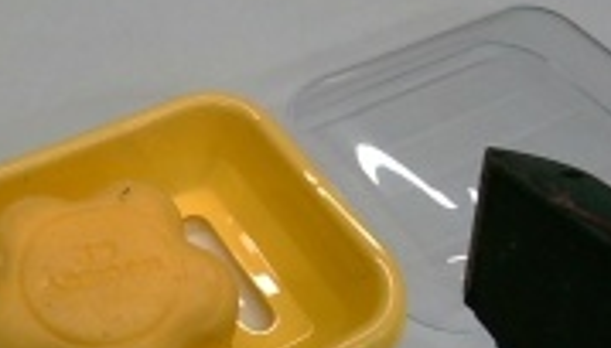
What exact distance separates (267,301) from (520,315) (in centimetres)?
12.6

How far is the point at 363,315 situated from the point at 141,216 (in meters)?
0.063

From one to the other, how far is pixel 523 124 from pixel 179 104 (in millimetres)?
141

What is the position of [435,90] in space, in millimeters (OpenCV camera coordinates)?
(47, -32, 298)

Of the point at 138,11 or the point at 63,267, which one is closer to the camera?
the point at 63,267

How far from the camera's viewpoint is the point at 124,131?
0.205 metres

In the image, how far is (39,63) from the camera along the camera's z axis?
26.3 centimetres

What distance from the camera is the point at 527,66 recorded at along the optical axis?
0.319 meters

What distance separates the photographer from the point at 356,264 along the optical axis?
0.201 metres

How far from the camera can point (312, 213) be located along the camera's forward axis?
0.689ft

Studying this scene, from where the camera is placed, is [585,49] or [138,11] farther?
[585,49]

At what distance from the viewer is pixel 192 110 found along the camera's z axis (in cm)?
21.7

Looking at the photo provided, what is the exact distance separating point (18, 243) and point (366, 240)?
0.291ft

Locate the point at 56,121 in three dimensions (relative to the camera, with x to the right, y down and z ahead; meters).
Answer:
(-0.087, -0.018, 0.248)

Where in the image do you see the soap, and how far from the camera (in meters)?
(100, 305), 0.159 meters

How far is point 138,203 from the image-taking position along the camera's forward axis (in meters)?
0.180

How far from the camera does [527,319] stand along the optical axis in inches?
3.68
